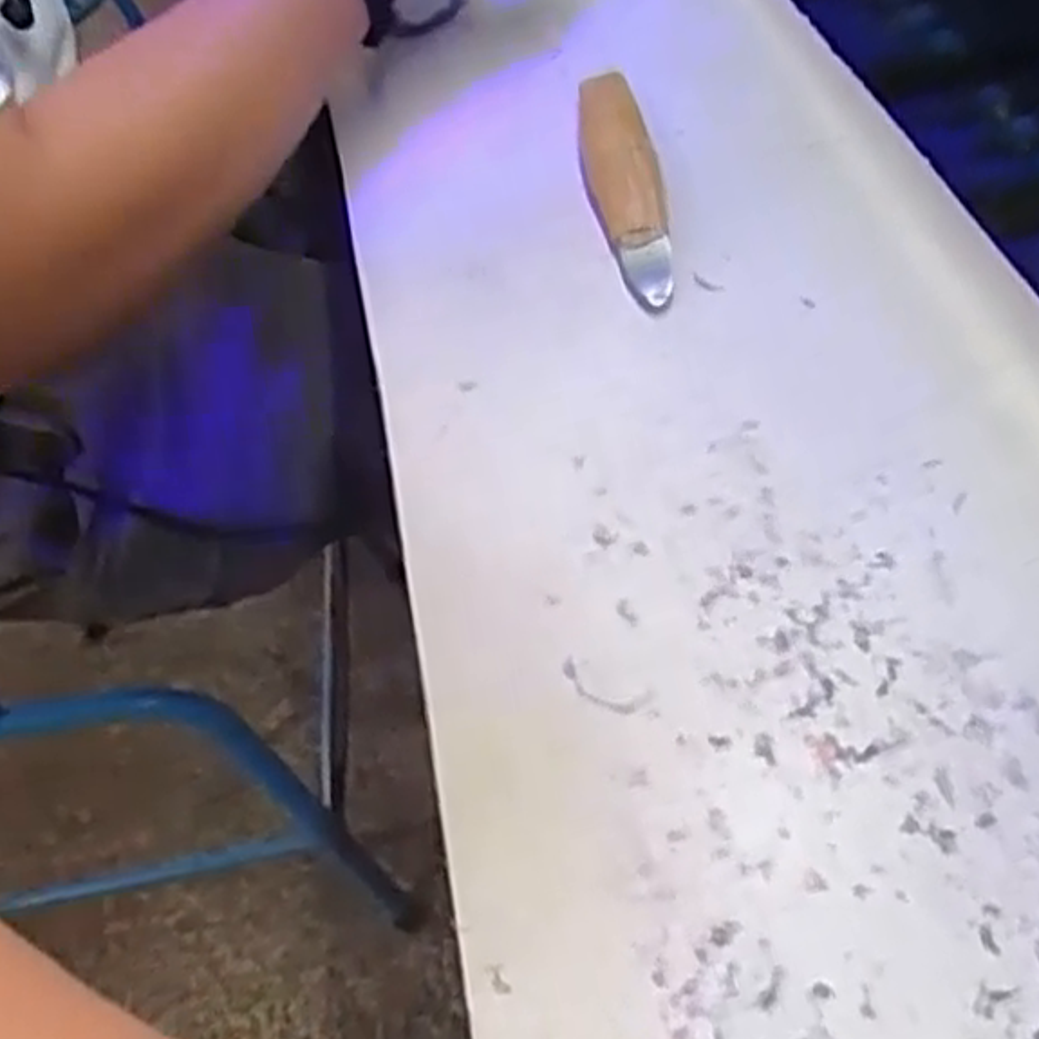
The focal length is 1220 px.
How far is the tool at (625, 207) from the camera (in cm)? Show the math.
Edge pixels: (596, 74), (657, 313)
Physical size parallel to the image plane ≈ 11.3 cm
Size in pixels = √((657 − 596)² + (313 − 74)²) = 247 px
Distance = focal length × physical size ÷ size in pixels = 1220 × 11.3 ÷ 247 = 55.8 cm
